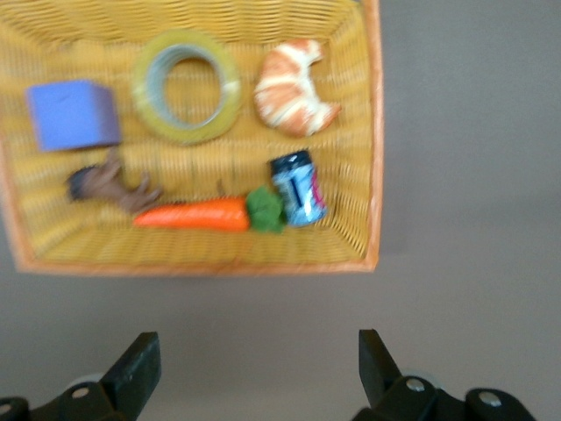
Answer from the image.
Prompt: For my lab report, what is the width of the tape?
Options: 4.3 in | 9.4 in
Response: 4.3 in

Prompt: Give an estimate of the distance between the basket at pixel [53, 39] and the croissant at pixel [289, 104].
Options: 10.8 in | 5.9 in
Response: 10.8 in

